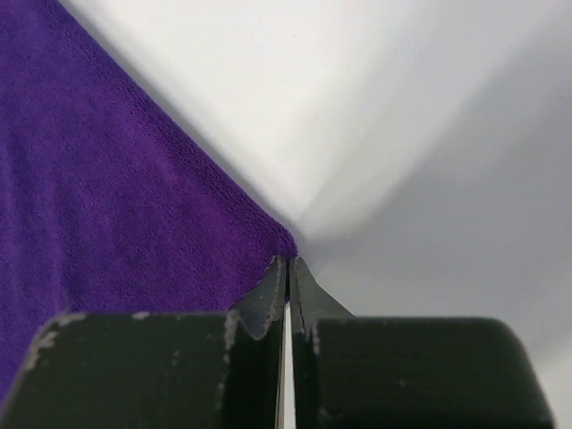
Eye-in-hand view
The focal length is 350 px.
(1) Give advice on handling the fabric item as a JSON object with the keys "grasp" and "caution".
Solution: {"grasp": "Pinch the corner between the fingertips and lift gently", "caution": "Keep hold of the corner and move slowly so the cloth doesn't slip or bunch up"}
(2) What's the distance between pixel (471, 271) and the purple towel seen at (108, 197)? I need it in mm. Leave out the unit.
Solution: 185
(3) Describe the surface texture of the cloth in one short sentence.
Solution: The cloth has a soft, slightly fuzzy surface with gentle folds.
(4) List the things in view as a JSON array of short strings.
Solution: ["purple cloth", "black gripper fingers", "white surface"]
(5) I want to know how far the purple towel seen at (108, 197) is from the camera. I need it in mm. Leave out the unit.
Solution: 184
